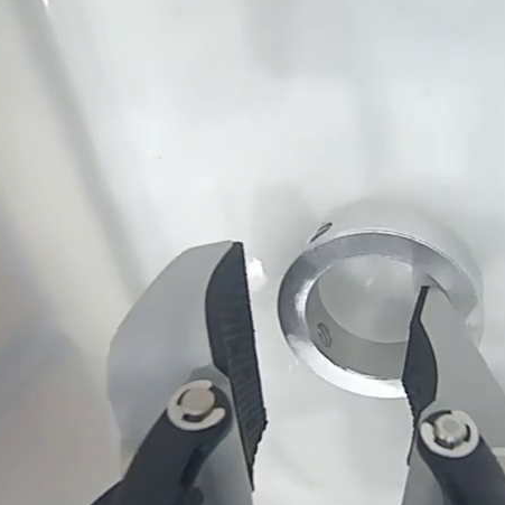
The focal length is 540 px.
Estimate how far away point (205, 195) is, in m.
0.138
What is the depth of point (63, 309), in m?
0.167
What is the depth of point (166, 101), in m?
0.126
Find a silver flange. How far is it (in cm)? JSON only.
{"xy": [365, 233], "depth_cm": 12.4}
